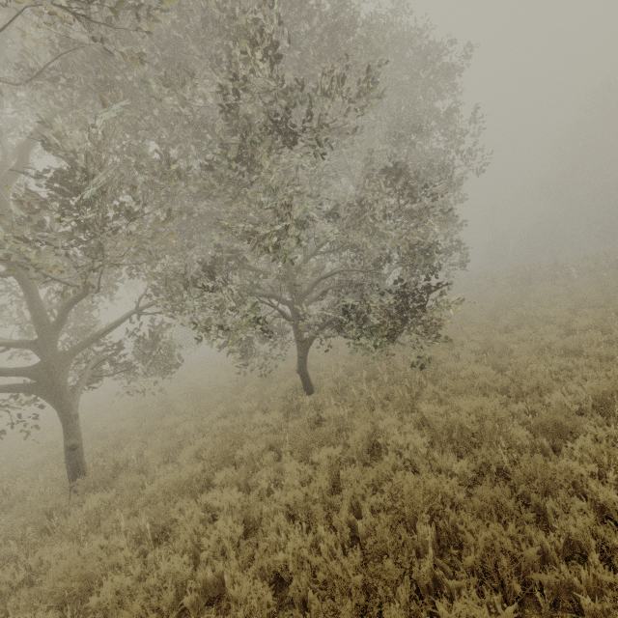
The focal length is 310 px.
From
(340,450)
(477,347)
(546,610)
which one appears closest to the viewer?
(546,610)

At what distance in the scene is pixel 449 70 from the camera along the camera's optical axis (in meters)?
12.4

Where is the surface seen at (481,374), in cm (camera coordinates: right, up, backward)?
(436, -165, -781)

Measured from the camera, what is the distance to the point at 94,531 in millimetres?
5918

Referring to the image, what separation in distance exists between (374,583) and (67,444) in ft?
23.8

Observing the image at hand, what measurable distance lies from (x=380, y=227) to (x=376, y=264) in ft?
3.61

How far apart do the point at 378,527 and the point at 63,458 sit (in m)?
9.66

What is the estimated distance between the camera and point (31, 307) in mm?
7410

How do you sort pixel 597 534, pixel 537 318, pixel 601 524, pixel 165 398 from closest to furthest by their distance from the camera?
pixel 597 534 < pixel 601 524 < pixel 537 318 < pixel 165 398

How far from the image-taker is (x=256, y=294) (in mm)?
9211

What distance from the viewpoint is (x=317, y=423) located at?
8586 millimetres

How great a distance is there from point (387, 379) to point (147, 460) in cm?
682

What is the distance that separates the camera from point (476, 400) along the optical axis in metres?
5.96

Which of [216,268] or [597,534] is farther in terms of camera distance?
[216,268]

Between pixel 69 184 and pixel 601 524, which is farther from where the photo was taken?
pixel 69 184

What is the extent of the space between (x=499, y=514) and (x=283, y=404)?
668 cm

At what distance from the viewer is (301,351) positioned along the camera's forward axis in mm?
10039

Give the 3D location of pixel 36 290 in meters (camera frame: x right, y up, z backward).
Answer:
(-6.60, 0.46, -7.48)

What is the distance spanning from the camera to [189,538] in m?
4.53

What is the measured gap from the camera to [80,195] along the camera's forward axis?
438 centimetres

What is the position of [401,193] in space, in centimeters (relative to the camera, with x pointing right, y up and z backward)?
(260, 325, -870)
